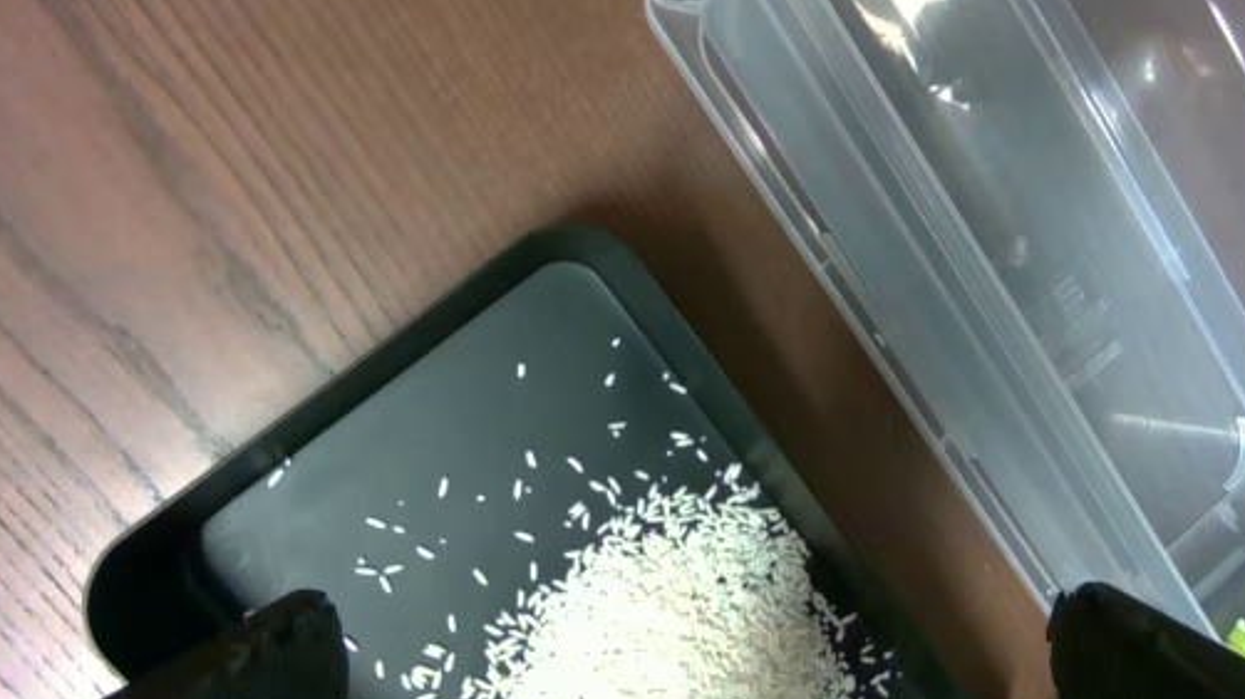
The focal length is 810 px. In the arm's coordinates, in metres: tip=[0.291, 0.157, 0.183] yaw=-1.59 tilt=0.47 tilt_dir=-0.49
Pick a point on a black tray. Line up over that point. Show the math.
Black tray: at (564, 311)
Spot straight below the gripper: (563, 420)
Gap right in the image ≈ -0.001 m
Gap up in the image ≈ 0.038 m
Image right, in the arm's axes = (cos(yaw), sin(yaw)) = (cos(-1.59), sin(-1.59)) = (-0.019, -1.000)
Image up, in the arm's axes = (-sin(yaw), cos(yaw)) = (1.000, -0.019)
Move = gap right × image right + gap up × image up = -0.001 × (-0.019, -1.000) + 0.038 × (1.000, -0.019) = (0.038, 0.000) m
Goal = tip + move = (0.291, 0.157) + (0.038, 0.000) = (0.329, 0.157) m
Length of the move = √(0.038² + 0.000²) = 0.038 m
Already lined up (within 0.02 m)? 0.038 ≥ 0.02, so no
